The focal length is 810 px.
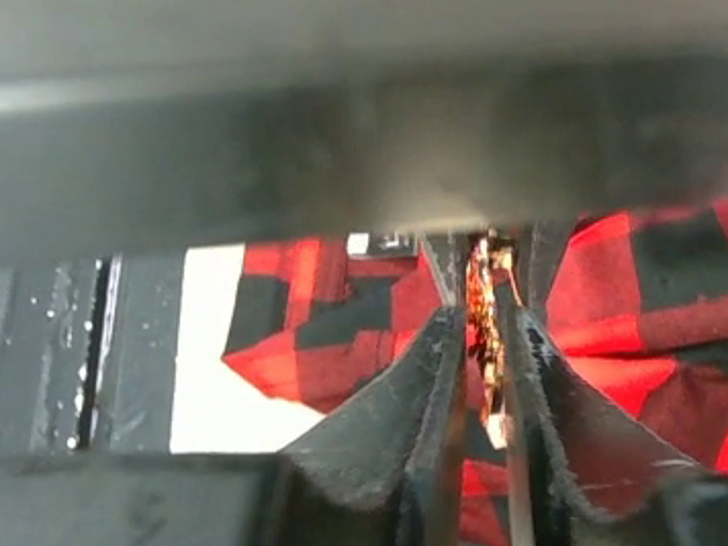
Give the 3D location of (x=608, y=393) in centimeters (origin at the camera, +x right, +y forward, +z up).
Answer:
(2.9, 9.4, -1.5)

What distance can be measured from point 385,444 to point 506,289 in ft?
0.209

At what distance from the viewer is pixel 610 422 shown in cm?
9.0

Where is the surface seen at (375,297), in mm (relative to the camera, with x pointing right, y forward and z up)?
(5, 337, -10)

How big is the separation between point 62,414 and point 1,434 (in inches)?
1.04

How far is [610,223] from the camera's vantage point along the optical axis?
0.307 m

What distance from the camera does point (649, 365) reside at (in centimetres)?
26.9

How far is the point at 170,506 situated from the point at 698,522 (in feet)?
0.089

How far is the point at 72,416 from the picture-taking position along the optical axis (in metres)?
0.376

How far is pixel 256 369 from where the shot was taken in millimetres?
337

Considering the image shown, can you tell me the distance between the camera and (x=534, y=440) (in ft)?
0.311

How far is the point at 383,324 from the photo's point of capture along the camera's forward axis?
1.076ft

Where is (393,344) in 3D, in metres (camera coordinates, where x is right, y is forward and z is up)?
(0.005, 0.118, -0.010)

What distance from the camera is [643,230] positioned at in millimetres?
298

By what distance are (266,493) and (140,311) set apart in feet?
1.191

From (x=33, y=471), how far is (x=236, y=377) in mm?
334

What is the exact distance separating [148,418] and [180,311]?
0.049 meters

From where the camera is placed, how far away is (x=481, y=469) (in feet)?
1.000
